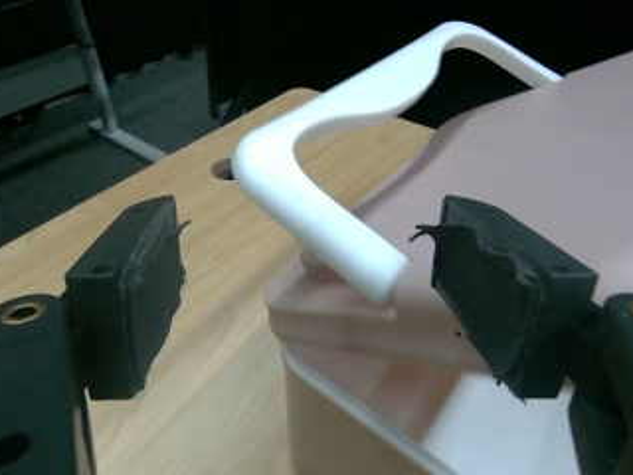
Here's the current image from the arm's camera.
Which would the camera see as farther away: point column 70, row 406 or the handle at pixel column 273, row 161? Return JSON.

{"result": "handle at pixel column 273, row 161"}

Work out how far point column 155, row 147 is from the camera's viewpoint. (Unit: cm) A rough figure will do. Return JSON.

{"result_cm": 172}

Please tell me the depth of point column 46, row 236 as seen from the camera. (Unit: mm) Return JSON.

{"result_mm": 423}

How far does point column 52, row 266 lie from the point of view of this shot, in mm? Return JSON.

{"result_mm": 395}

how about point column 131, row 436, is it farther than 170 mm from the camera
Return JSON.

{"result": true}

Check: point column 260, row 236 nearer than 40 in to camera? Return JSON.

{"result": true}

